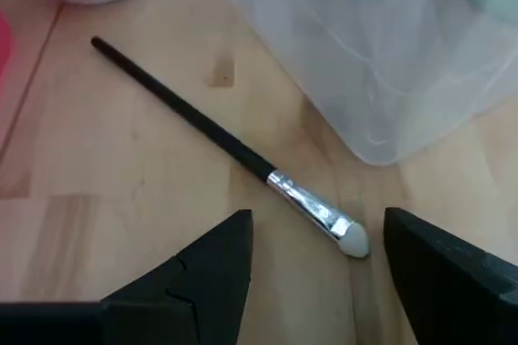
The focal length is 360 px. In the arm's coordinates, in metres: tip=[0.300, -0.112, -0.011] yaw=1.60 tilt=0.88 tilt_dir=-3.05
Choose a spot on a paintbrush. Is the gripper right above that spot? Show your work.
Paintbrush: pixel (338, 225)
Going straight down, the gripper lands at: (325, 232)
Error right in the image ≈ 0.004 m
Error up in the image ≈ 0.002 m
Image right, in the arm's axes = (cos(yaw), sin(yaw)) = (cos(1.60), sin(1.60)) = (-0.029, 1.000)
Image up, in the arm's axes = (-sin(yaw), cos(yaw)) = (-1.000, -0.029)
Move = error right × image right + error up × image up = 0.004 × (-0.029, 1.000) + 0.002 × (-1.000, -0.029) = (-0.002, 0.004) m
Target = tip + move = (0.300, -0.112) + (-0.002, 0.004) = (0.298, -0.108) m
Length of the move = √((-0.002)² + 0.004²) = 0.004 m
Lined up (within 0.02 m)? 0.004 < 0.02, so yes
